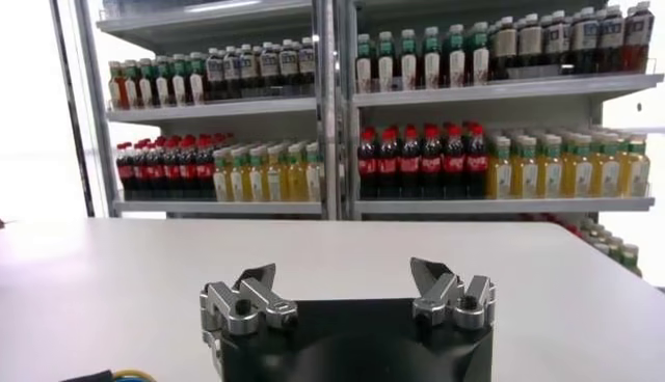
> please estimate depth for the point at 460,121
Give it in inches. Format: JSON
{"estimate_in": 52.9}
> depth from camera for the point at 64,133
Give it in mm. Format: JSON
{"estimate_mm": 2096}
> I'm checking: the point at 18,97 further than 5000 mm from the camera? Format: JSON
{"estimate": false}
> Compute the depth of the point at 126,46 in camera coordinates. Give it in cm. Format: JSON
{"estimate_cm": 183.1}
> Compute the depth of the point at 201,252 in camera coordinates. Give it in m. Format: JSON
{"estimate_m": 0.567}
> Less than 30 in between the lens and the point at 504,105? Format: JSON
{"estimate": false}
